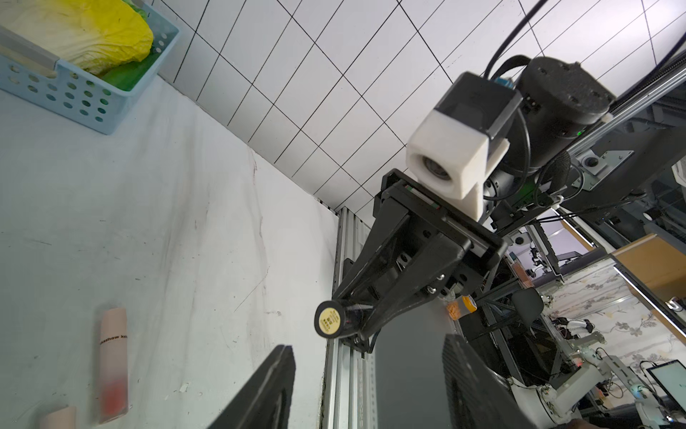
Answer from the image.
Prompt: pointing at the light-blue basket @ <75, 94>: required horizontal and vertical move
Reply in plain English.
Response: To center the light-blue basket @ <75, 94> on the tool axis, the gripper moves 34.3 cm left and 7.9 cm up.

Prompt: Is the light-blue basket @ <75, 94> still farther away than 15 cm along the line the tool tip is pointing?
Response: yes

